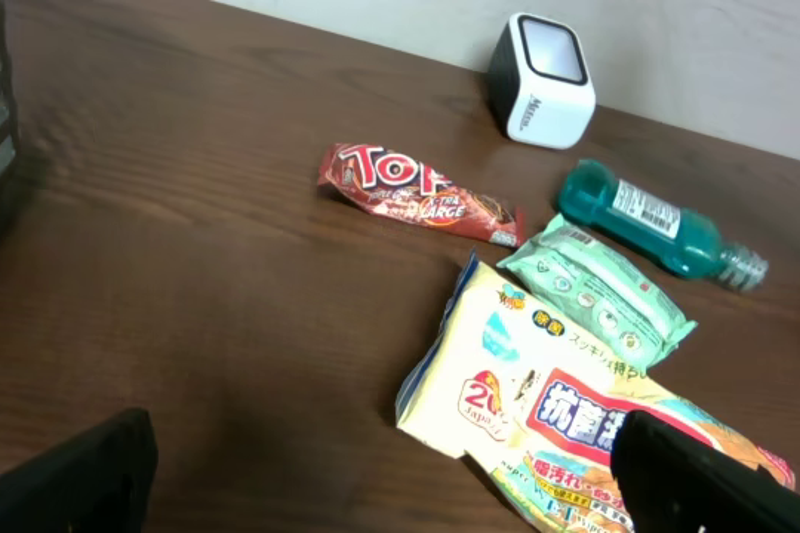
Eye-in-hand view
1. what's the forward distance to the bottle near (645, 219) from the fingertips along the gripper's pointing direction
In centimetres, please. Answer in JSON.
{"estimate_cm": 30}
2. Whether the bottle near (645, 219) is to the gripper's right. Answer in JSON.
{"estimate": true}
